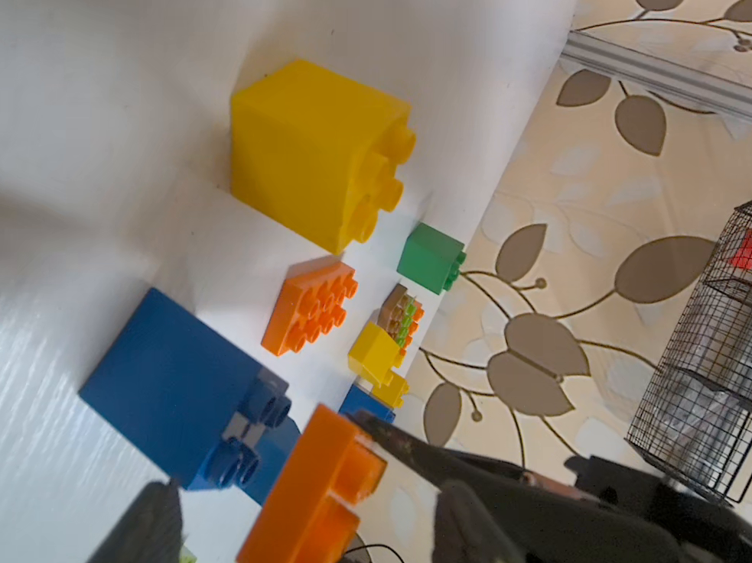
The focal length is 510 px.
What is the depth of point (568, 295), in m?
0.826
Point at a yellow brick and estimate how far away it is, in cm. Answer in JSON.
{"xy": [323, 137], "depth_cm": 12.4}
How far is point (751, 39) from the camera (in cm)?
66.0
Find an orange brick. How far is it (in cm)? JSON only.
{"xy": [303, 532], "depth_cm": 12.2}
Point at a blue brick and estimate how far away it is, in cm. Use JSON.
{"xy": [180, 391], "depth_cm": 12.8}
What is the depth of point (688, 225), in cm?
78.4
